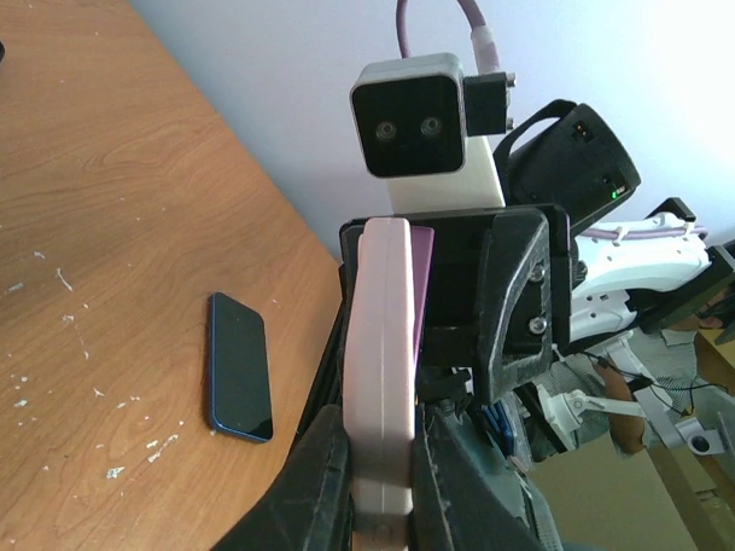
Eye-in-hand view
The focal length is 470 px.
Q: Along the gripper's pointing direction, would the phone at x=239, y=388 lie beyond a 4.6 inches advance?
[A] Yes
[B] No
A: [A]
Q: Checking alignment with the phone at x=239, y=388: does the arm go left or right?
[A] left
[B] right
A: [A]
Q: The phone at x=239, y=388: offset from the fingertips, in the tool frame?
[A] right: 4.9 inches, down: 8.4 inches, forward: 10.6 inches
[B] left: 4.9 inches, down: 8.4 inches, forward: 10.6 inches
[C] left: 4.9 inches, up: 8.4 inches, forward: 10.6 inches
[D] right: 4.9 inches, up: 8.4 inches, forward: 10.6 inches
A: [B]
